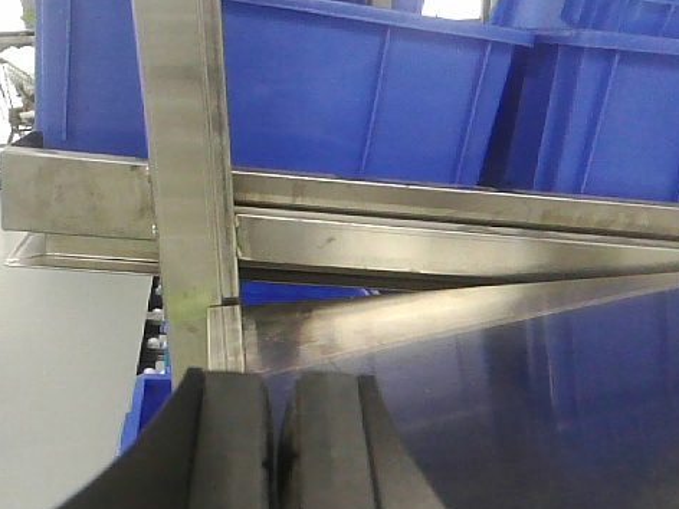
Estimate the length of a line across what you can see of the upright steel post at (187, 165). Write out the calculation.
Actual size: about 5.8 cm
Opposite edges: (150, 169), (228, 161)
Size in the image = sqrt((228 - 150)^2 + (169 - 161)^2) = 78 px
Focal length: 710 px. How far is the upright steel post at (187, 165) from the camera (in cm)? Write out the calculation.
Depth = focal length * actual size / size in the image = 710 * 5.8 / 78 = 52.8 cm
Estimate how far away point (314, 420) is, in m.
0.10
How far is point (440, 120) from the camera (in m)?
0.68
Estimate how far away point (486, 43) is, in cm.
65.7
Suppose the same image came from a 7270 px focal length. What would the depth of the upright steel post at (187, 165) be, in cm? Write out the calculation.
Depth = focal length * actual size / size in the image = 7270 * 5.8 / 78 = 540.6 cm
